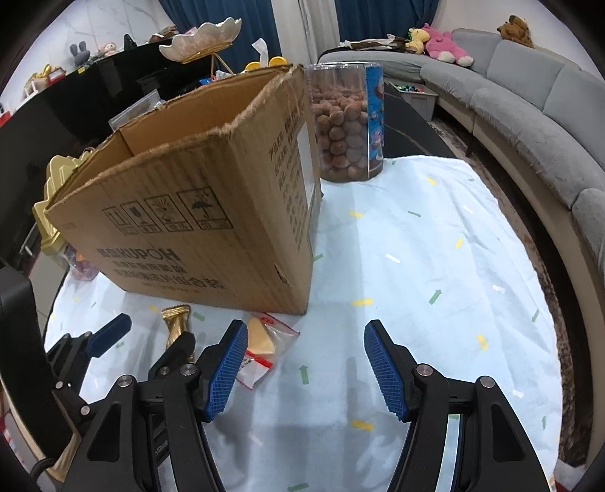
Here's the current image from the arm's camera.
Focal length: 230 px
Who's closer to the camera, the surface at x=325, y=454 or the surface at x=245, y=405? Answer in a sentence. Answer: Between the surface at x=325, y=454 and the surface at x=245, y=405, the one that comes first in depth is the surface at x=325, y=454.
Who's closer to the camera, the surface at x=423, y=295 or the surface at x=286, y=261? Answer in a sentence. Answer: Between the surface at x=423, y=295 and the surface at x=286, y=261, the one that comes first in depth is the surface at x=286, y=261.
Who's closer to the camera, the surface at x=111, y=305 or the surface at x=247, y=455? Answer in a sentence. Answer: Between the surface at x=111, y=305 and the surface at x=247, y=455, the one that comes first in depth is the surface at x=247, y=455.
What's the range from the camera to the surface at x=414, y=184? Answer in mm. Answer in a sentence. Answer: The z-distance from the camera to the surface at x=414, y=184 is 248 mm.
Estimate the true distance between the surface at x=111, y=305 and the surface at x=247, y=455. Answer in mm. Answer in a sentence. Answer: The distance from the surface at x=111, y=305 to the surface at x=247, y=455 is 245 mm.
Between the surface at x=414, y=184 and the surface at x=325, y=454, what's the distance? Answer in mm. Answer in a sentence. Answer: A straight line from the surface at x=414, y=184 to the surface at x=325, y=454 would be 284 mm long.
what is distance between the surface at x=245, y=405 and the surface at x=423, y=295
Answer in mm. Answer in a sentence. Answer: Measured in 3D, the distance from the surface at x=245, y=405 to the surface at x=423, y=295 is 164 mm.
